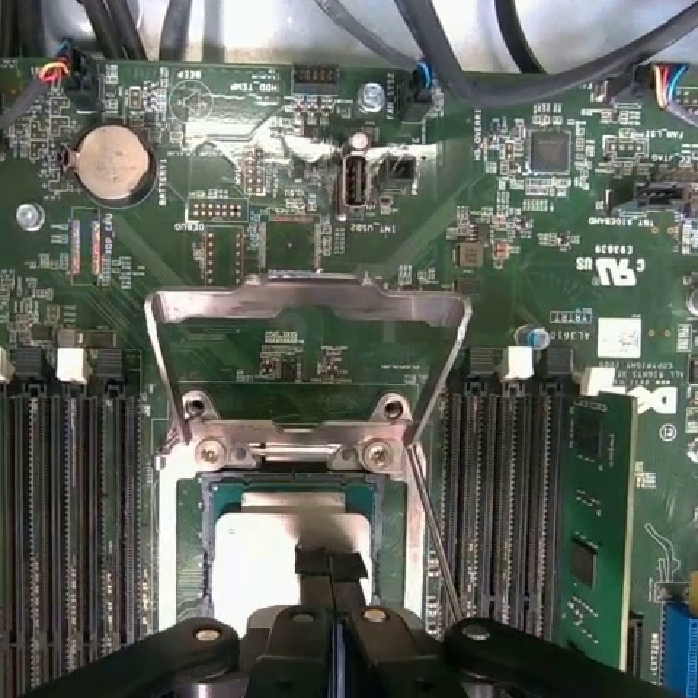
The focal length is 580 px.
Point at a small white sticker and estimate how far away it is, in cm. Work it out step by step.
Location: (620, 333)
Edges: (598, 338), (640, 338)
Span in the image = 640 - 598 = 42 px
True span ~ 1.3 cm
Distance from the camera = focal length * true span / span in the image = 580 * 1.3 / 42 = 18.0 cm
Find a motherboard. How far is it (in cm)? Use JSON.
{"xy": [532, 316], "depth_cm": 16.7}
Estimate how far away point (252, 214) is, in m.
0.16
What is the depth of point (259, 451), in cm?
16.0
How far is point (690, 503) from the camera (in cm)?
17.0
